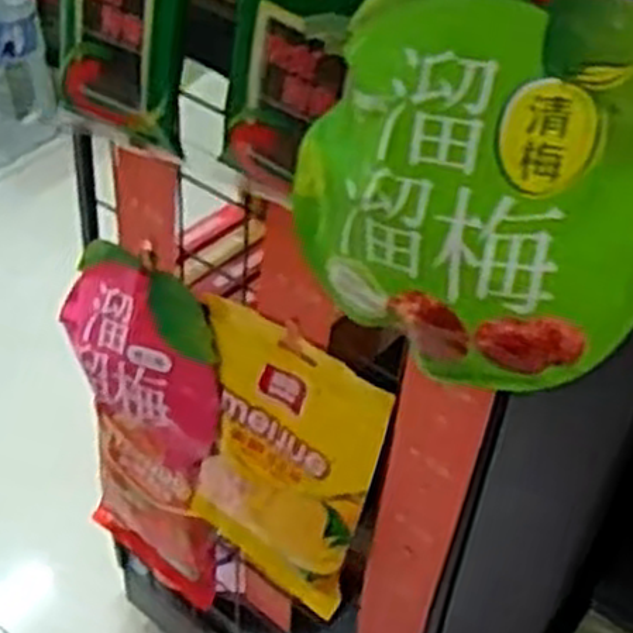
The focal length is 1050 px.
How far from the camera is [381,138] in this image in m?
0.439

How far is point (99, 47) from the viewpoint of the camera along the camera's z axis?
0.540 metres

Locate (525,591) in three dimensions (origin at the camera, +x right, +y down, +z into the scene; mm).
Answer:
(118, 157, 602)

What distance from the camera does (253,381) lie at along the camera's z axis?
66.2cm

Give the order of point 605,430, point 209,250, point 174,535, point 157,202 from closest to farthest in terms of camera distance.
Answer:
point 605,430
point 157,202
point 209,250
point 174,535

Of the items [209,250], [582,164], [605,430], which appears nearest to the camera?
[582,164]

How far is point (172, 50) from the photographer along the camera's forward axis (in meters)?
0.517

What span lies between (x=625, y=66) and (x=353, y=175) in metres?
0.118

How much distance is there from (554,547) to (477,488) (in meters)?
0.051

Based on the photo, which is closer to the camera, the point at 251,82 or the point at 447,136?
the point at 447,136

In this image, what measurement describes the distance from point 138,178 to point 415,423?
0.222 meters

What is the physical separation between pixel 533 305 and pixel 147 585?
0.663 meters

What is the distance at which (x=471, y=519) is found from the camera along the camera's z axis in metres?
0.604

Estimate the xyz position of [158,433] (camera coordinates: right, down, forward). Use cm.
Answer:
(-10.9, 8.1, 71.5)

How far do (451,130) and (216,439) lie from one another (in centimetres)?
32.8

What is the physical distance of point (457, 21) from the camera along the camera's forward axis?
1.361 feet

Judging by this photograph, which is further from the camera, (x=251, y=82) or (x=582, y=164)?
(x=251, y=82)

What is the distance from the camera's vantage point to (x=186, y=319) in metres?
0.669

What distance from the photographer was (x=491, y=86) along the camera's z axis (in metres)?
0.413

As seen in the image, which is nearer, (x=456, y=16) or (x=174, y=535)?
(x=456, y=16)

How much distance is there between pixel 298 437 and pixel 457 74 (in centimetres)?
28.5

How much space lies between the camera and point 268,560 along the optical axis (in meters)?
0.716

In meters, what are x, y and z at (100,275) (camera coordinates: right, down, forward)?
(-0.149, -0.028, 0.717)
